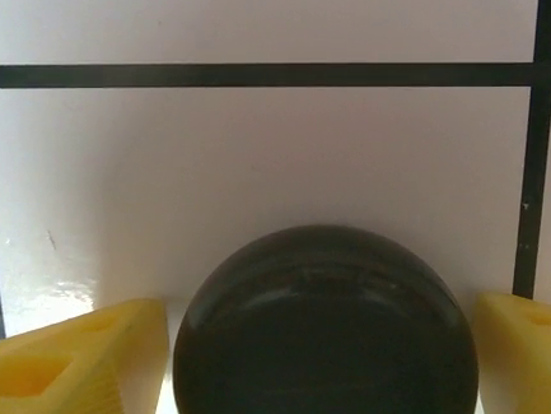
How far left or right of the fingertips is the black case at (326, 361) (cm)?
I'd say 0.1 cm to the right.
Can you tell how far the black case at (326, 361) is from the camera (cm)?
I'd say 7.7 cm.
